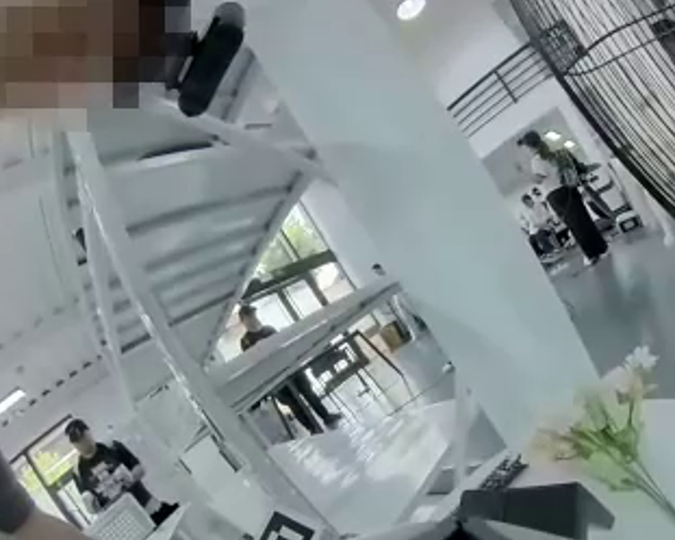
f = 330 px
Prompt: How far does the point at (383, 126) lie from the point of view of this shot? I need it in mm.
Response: ~675mm

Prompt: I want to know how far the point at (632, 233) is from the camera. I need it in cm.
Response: ~288.2cm

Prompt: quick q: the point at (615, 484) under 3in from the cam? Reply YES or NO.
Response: NO

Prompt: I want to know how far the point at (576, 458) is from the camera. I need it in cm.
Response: ~25.5cm

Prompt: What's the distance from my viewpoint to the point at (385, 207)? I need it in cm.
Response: ~70.1cm

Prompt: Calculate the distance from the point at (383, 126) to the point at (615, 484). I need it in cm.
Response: ~71.4cm

